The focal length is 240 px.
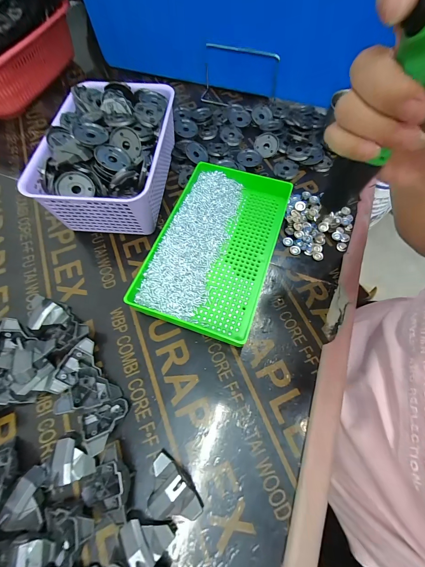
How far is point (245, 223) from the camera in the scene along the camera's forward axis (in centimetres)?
35.3

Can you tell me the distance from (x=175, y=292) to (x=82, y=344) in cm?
12.0

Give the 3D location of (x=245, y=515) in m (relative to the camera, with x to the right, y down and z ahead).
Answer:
(0.032, 0.216, 0.238)

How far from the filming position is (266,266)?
326mm

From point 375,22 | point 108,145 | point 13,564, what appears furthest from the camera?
point 375,22

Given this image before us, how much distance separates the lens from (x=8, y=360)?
284 millimetres

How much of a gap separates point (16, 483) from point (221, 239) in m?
0.33

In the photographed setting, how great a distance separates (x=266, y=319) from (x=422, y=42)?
258 millimetres

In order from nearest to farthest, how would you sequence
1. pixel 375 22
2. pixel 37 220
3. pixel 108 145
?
1. pixel 108 145
2. pixel 37 220
3. pixel 375 22

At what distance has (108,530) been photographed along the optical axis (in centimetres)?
23.7

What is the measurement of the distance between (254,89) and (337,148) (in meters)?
0.53

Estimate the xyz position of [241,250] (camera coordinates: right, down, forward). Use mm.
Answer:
(42, -48, 336)

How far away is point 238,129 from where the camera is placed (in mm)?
439

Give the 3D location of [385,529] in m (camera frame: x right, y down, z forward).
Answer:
(0.183, 0.256, 0.262)

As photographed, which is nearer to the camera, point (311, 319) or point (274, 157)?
point (311, 319)

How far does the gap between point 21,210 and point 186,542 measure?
473 millimetres

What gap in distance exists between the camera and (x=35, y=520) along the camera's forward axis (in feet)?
0.77

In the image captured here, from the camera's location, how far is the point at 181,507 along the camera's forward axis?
23.5cm

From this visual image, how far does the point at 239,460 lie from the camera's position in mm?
255

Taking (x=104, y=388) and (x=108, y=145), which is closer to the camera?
(x=104, y=388)

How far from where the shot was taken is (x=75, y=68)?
0.56 meters

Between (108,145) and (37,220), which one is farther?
(37,220)

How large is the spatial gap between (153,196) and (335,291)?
295mm
